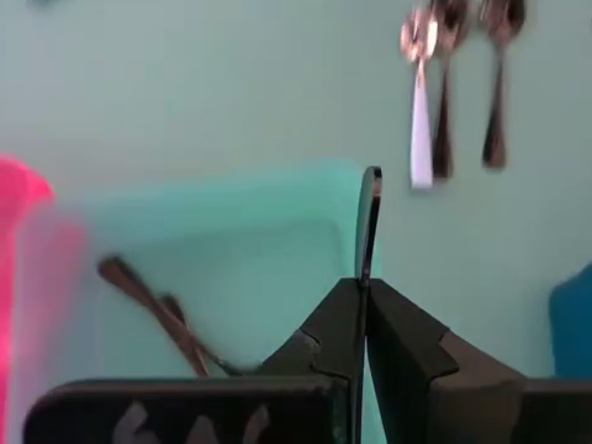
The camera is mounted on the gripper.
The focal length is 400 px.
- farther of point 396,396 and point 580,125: point 580,125
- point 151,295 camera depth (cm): 27.0
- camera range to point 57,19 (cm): 34.0
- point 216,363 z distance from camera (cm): 25.5
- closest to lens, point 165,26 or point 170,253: point 170,253
